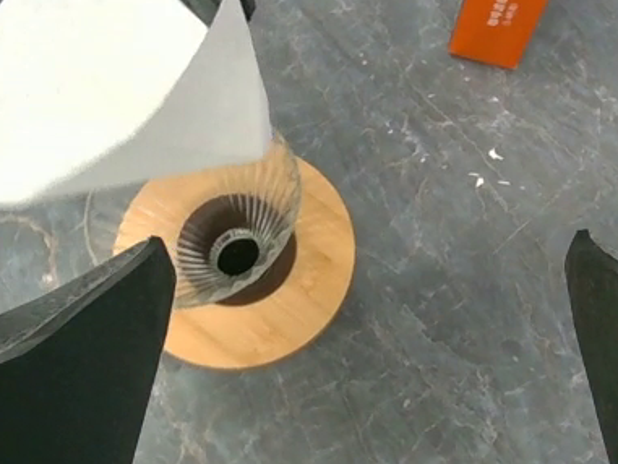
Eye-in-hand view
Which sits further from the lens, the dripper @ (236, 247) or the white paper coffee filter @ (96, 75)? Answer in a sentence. Depth comparison of the white paper coffee filter @ (96, 75) and the dripper @ (236, 247): the farther is the dripper.
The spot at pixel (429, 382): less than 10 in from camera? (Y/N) N
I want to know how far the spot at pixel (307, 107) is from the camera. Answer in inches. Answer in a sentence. In this image, the depth of the spot at pixel (307, 107) is roughly 19.7 in.
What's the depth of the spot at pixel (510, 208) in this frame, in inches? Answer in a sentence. The camera is separated from the spot at pixel (510, 208) by 18.6 in.
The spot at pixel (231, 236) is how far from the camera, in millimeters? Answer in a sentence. The camera is separated from the spot at pixel (231, 236) by 377 mm.
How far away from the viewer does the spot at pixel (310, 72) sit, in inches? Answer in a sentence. The z-distance from the camera to the spot at pixel (310, 72) is 20.2 in.
